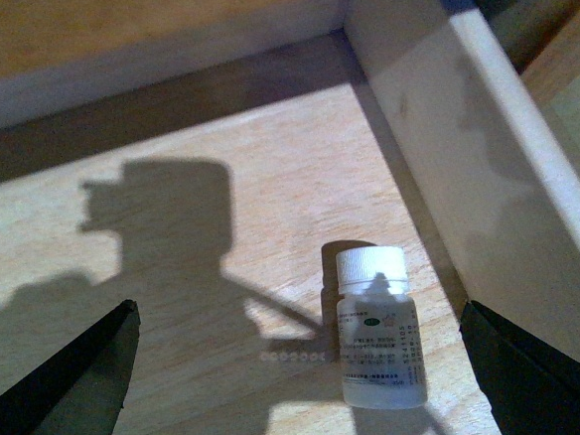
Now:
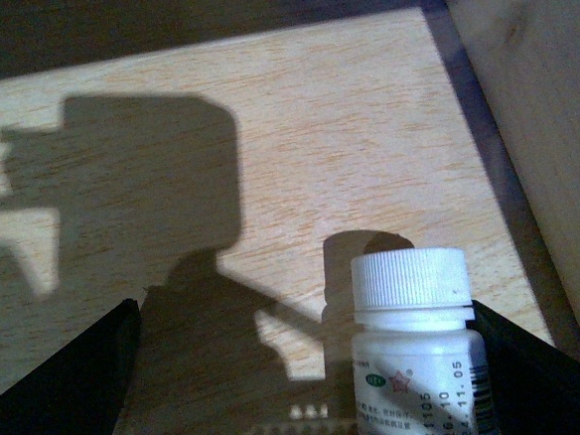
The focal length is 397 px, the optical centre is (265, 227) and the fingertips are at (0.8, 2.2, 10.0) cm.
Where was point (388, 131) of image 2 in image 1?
[333, 175]
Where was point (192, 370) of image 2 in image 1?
[211, 336]
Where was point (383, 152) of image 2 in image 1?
[330, 189]
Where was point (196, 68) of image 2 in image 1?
[205, 144]
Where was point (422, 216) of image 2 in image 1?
[358, 229]
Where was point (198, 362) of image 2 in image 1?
[216, 331]
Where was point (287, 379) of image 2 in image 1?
[271, 339]
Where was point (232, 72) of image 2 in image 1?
[229, 145]
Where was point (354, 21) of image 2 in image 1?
[307, 102]
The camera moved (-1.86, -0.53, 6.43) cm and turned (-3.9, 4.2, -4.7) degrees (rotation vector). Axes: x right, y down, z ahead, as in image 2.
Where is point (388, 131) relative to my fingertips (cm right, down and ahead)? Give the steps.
In image 1: (333, 175)
Lens distortion: small
With the camera's turn undone = (333, 175) rotated by (3.9, -4.2, 4.7) degrees = (309, 153)
Parallax in x = 309 - 388 = -79 px
Pixels from centre = 309 - 265 = 44 px
Depth = (focal length * move right - pixels from centre * move ahead) / parallax = (397 * (-1.86) - 44 * 6.43) / (-79) = (-738.42 - 282.92) / (-79) = -1021.34 / (-79) = 12.9 cm
Right of the camera = (x - centre x) * depth / focal length = (388 - 265) * 12.9 / 397 = 4.0 cm
Down from the camera = (y - centre y) * depth / focal length = (131 - 227) * 12.9 / 397 = -3.1 cm
From the fingertips = (right, down, depth) - fingertips = (4.0, -3.1, 12.9) - (0.8, 2.2, 10.0) = (3.2, -5.3, 2.9) cm
Between the fingers? no
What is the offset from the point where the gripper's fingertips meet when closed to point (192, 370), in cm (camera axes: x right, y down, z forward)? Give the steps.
In image 1: (211, 336)
Lens distortion: small
With the camera's turn undone = (211, 336) rotated by (3.9, -4.2, 4.7) degrees = (174, 303)
Parallax in y = 303 - 370 = -67 px
Pixels from centre = 303 - 227 = 76 px
Depth = (focal length * move down - pixels from centre * move ahead) / parallax = (397 * (-0.53) - 76 * 6.43) / (-67) = (-210.41 - 488.68) / (-67) = -699.09 / (-67) = 10.4 cm
Right of the camera = (x - centre x) * depth / focal length = (192 - 265) * 10.4 / 397 = -1.9 cm
Down from the camera = (y - centre y) * depth / focal length = (370 - 227) * 10.4 / 397 = 3.7 cm
From the fingertips = (right, down, depth) - fingertips = (-1.9, 3.7, 10.4) - (0.8, 2.2, 10.0) = (-2.7, 1.5, 0.4) cm
Between the fingers? maybe
